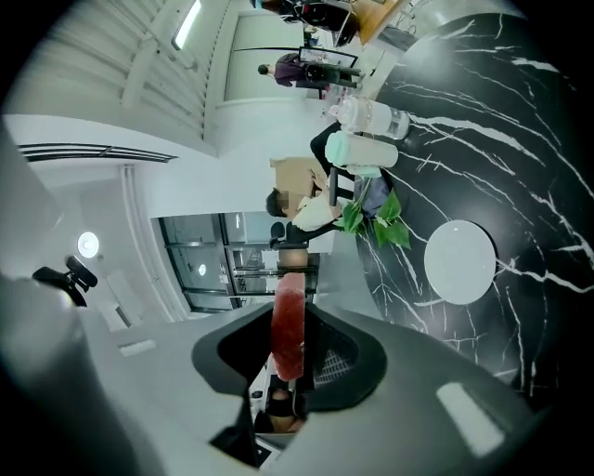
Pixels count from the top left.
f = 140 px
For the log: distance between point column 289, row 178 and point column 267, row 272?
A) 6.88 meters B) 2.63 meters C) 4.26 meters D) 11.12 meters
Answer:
B) 2.63 meters
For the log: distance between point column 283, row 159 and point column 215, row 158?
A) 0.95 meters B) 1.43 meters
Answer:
B) 1.43 meters
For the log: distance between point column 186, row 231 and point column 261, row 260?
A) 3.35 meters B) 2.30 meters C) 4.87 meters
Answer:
B) 2.30 meters
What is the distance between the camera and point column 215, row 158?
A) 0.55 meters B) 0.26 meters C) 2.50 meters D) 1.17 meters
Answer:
C) 2.50 meters
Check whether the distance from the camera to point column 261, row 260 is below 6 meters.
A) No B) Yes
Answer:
B) Yes
